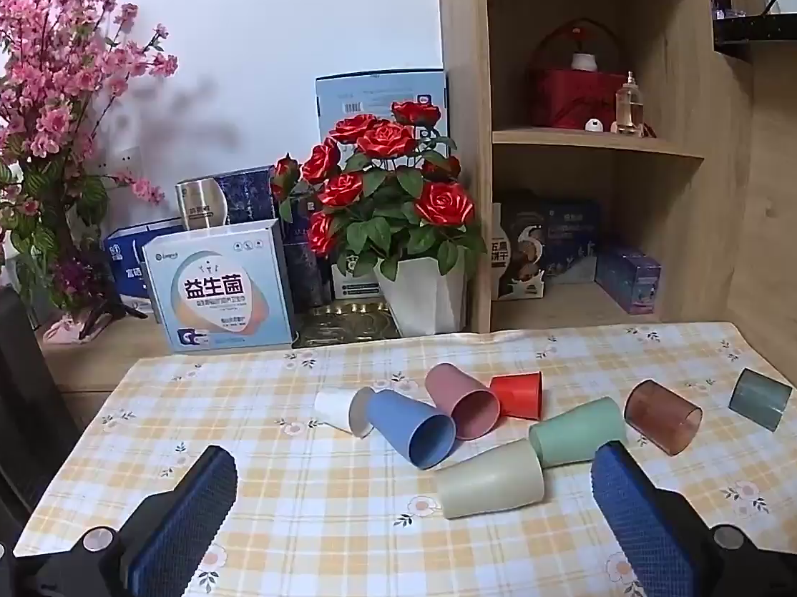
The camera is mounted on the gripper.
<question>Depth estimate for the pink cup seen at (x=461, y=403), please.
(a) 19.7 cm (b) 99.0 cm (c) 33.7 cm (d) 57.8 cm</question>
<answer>d</answer>
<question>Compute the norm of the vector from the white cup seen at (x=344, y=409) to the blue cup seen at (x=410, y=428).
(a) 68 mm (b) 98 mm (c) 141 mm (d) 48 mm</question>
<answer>b</answer>
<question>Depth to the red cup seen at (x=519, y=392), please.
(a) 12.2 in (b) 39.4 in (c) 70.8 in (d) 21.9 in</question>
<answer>d</answer>
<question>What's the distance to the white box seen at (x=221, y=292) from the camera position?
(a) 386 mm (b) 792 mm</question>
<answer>b</answer>
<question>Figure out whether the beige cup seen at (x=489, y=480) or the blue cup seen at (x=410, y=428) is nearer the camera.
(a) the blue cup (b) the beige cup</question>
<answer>b</answer>
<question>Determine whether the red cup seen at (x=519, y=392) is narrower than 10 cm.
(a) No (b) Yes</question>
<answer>b</answer>
